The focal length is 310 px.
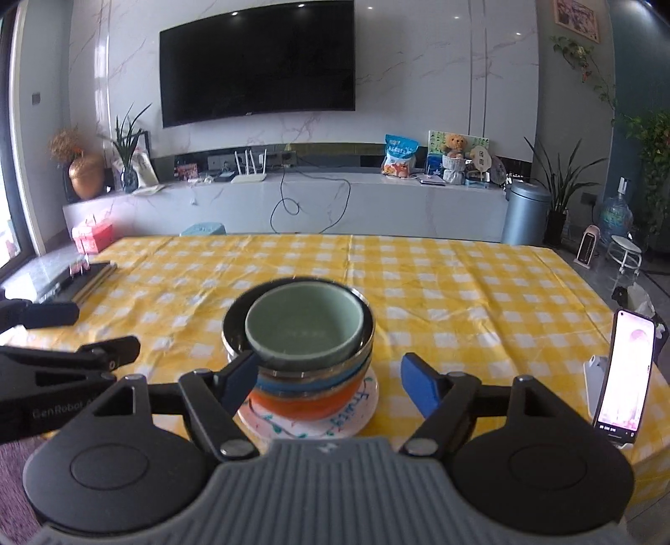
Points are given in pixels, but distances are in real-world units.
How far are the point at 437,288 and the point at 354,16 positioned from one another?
1713 mm

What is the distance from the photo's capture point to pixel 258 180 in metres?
1.635

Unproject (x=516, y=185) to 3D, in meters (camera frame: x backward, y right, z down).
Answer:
(-1.390, 0.985, -0.517)

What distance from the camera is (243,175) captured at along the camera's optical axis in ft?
5.728

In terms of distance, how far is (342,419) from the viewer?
27.6cm

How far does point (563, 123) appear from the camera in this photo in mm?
1448

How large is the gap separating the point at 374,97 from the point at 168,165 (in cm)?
141.6

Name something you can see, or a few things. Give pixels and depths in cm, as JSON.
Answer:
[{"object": "stacked bowls", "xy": [302, 356], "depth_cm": 21.9}]

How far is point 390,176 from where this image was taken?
1.695 m

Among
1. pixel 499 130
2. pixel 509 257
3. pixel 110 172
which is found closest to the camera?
pixel 509 257

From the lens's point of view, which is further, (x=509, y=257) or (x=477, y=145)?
(x=477, y=145)

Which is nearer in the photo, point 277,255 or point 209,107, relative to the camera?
point 277,255

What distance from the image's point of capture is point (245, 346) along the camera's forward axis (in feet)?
0.767

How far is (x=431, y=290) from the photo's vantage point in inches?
19.62

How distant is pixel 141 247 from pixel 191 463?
2.533 feet

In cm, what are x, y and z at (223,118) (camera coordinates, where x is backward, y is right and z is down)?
(-165.6, -65.4, -100.4)

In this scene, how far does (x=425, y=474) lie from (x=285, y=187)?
1.687 meters

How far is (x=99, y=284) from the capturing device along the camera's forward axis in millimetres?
519
